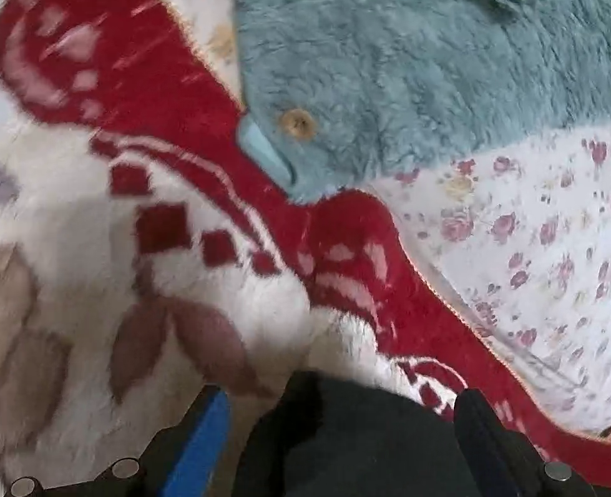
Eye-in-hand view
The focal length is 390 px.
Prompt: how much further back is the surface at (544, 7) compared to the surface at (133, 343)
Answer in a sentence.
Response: Relative to the camera, the surface at (544, 7) is deeper than the surface at (133, 343) by 87 millimetres.

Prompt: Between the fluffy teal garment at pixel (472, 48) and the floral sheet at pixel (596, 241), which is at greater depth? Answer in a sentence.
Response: Of the fluffy teal garment at pixel (472, 48) and the floral sheet at pixel (596, 241), the camera is farther from the floral sheet.

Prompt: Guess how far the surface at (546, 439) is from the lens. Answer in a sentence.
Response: The surface at (546, 439) sits 438 millimetres from the camera.

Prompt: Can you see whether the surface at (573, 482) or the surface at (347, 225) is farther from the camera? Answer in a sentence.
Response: Of the surface at (573, 482) and the surface at (347, 225), the more distant from the viewpoint is the surface at (347, 225).

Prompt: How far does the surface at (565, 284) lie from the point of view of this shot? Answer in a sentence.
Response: In this image, the depth of the surface at (565, 284) is roughly 363 millimetres.

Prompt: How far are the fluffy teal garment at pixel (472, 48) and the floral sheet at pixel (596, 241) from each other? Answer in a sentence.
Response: The distance separating the fluffy teal garment at pixel (472, 48) and the floral sheet at pixel (596, 241) is roughly 275 millimetres.

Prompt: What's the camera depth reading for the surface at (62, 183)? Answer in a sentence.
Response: The z-distance from the camera to the surface at (62, 183) is 149 millimetres.

